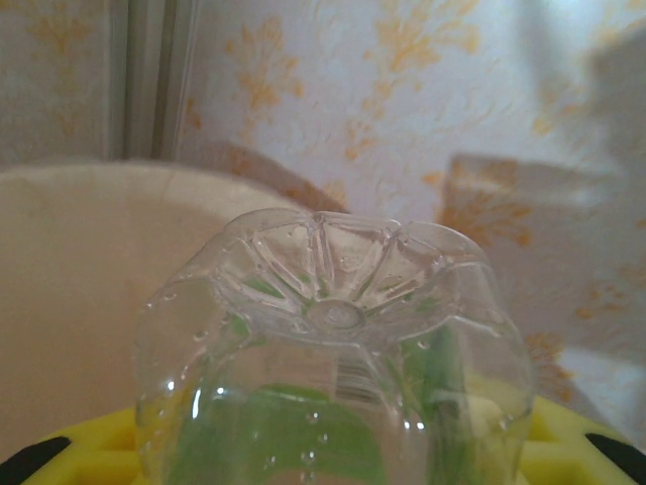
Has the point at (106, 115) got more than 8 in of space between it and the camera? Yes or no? yes
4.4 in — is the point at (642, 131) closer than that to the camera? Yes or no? no
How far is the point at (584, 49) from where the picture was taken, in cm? The camera is 15.1 cm from the point at (584, 49).
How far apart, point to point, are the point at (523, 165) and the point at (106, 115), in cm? 25.8 cm
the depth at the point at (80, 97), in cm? That's 24.6 cm.
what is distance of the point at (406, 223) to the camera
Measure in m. It's about 0.223 m away.
